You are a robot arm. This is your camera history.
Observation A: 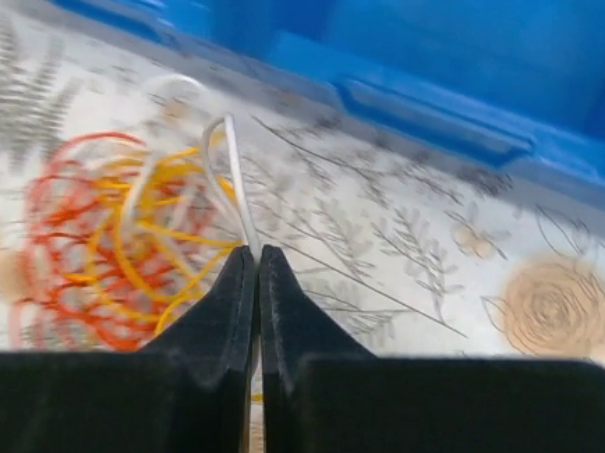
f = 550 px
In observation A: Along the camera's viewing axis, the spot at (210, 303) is 101 mm out.
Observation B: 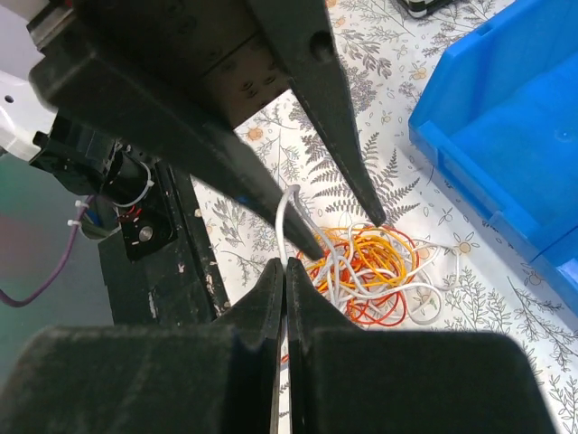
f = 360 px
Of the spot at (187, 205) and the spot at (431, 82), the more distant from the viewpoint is the spot at (187, 205).
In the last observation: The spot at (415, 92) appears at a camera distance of 393 mm.
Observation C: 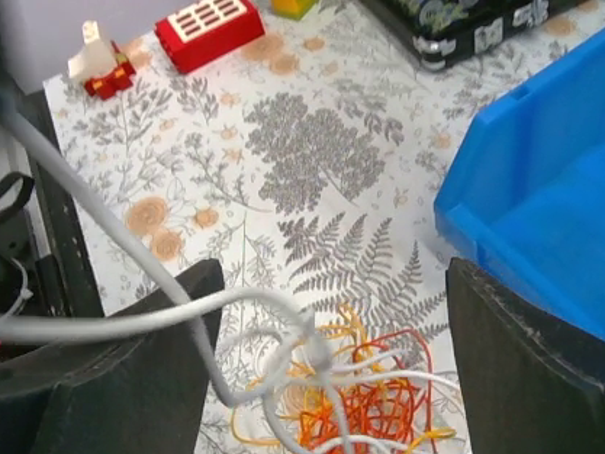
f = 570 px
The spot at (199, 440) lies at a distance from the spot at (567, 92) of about 322 mm.
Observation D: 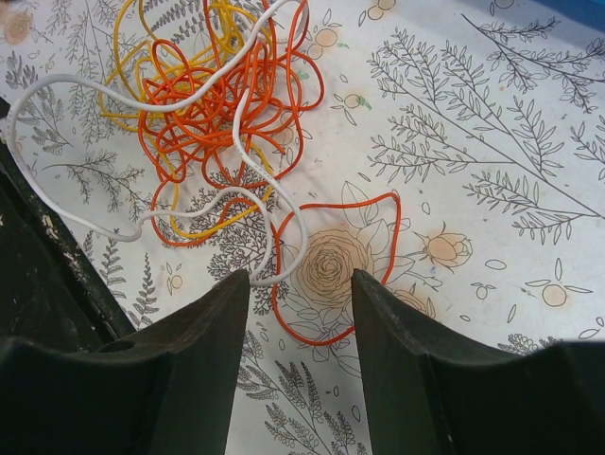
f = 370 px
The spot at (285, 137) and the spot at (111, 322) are 155 mm apart.
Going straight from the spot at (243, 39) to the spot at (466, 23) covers 126 mm.
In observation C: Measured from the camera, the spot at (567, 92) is 345 mm away.
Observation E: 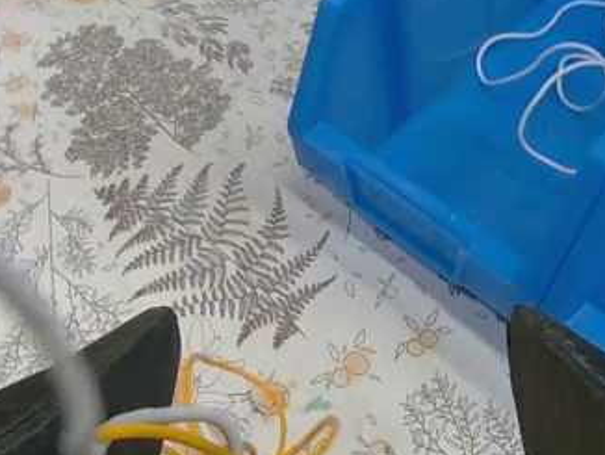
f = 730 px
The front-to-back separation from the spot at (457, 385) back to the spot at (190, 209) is 83 mm.
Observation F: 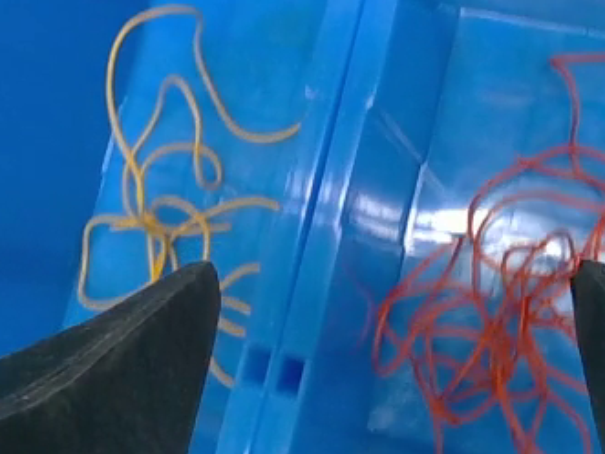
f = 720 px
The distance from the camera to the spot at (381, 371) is 316 mm.
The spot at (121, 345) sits 105 mm from the camera.
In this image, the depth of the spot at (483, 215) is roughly 308 mm.
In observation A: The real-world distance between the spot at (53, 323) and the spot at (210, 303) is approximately 201 mm.
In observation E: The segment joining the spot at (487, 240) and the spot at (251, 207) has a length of 148 mm.
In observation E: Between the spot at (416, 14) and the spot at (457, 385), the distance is 185 mm.
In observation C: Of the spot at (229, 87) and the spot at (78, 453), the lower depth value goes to the spot at (78, 453).
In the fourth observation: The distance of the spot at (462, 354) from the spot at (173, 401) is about 53 mm.
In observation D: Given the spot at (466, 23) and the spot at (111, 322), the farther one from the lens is the spot at (111, 322).
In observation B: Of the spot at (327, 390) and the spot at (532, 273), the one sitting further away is the spot at (532, 273).
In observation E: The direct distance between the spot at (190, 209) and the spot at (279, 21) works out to 155 mm.
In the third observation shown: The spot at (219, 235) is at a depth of 463 mm.
